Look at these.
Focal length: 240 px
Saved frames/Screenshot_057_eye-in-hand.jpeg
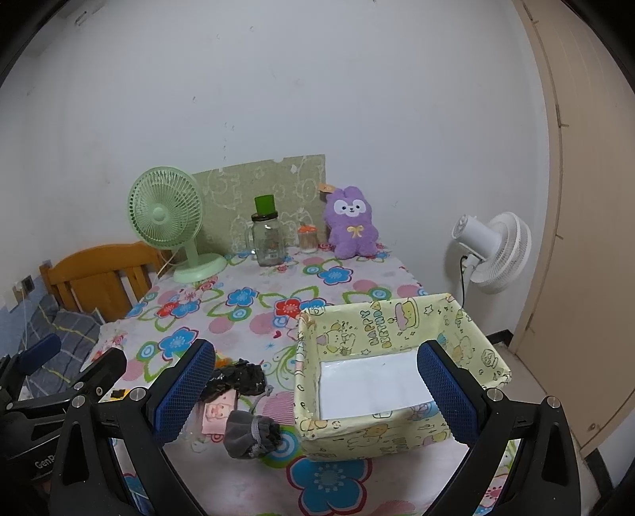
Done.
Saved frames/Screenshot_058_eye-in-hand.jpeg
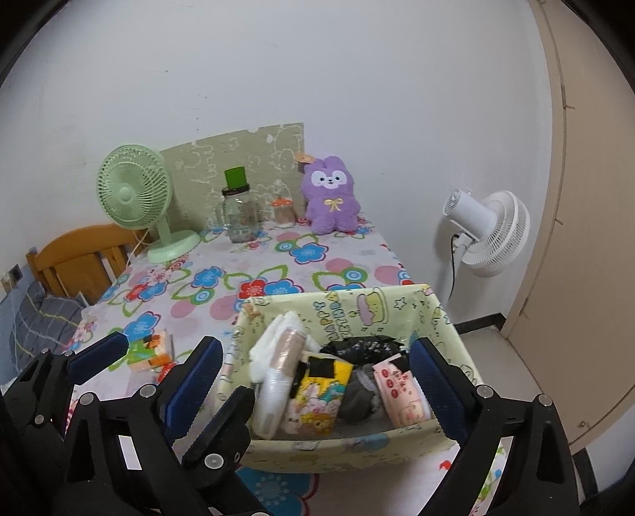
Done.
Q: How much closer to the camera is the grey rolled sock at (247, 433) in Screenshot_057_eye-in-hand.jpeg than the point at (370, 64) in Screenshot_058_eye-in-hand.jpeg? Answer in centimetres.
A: 28.7 centimetres
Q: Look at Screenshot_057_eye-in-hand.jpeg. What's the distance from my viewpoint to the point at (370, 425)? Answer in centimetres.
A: 14.9 centimetres
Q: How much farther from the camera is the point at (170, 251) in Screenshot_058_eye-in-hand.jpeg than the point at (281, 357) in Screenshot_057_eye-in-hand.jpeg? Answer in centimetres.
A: 21.7 centimetres
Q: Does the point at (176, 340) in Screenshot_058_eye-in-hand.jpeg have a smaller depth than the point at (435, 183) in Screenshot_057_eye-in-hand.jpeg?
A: yes
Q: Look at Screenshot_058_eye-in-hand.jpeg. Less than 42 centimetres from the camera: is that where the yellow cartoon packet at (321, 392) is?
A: yes
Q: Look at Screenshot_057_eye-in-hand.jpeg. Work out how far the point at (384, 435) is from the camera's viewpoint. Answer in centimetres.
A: 16.2 centimetres
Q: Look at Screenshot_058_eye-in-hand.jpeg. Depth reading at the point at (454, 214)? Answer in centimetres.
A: 59.2 centimetres
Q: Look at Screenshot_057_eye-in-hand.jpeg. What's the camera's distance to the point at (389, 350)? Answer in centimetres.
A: 30.5 centimetres
